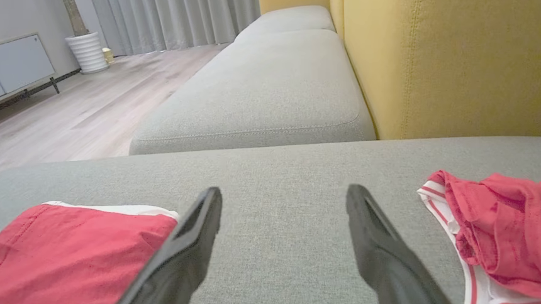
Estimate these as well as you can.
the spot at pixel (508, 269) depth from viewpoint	0.21 metres
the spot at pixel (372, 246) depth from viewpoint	0.08 metres
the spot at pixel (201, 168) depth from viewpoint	0.46 metres
